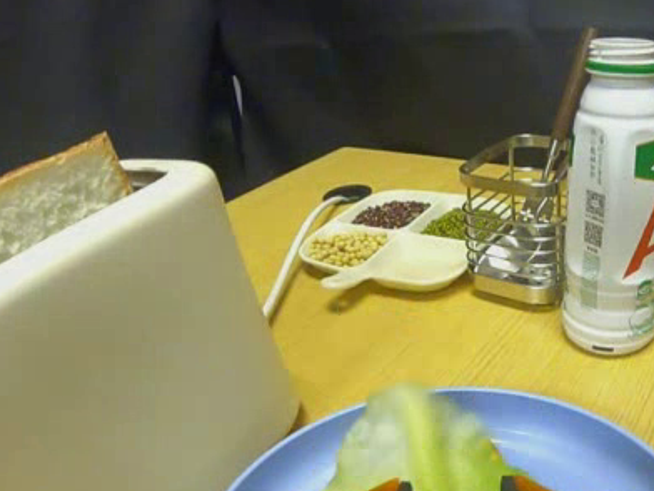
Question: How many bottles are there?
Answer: One

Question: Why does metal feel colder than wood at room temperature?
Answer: Metal conducts heat away from your skin faster than wood does.

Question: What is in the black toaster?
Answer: The toaster is white; it holds bread

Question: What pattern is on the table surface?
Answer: Wood grain

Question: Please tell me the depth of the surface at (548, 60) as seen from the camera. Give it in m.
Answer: 0.555 m

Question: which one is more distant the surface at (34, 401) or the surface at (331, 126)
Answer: the surface at (331, 126)

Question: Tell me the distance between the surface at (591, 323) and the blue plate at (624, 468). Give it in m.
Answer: 0.123 m

